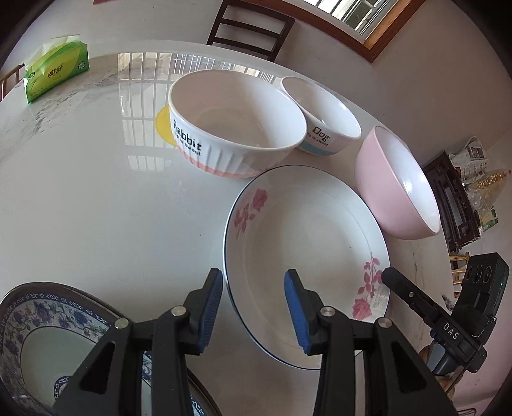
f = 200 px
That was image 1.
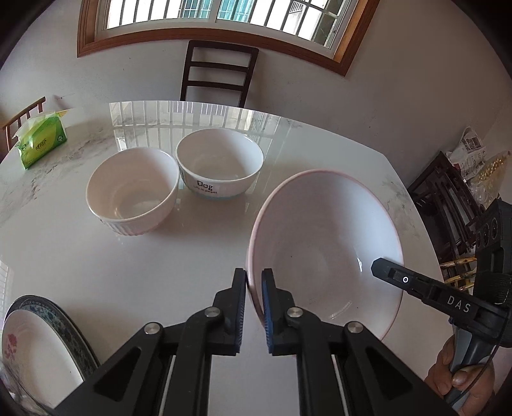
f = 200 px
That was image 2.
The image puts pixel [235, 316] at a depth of 7.7 cm.
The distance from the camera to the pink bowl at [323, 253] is 17.8 cm.
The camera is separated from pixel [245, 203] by 28.2 cm.
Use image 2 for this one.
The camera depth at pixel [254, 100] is 94.9 cm.
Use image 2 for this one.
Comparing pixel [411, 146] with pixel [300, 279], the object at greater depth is pixel [411, 146].
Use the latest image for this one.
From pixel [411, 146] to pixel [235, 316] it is 192.4 cm.
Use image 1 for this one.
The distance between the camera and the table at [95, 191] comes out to 12.4 cm.
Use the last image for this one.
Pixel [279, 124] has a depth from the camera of 45.7 cm.
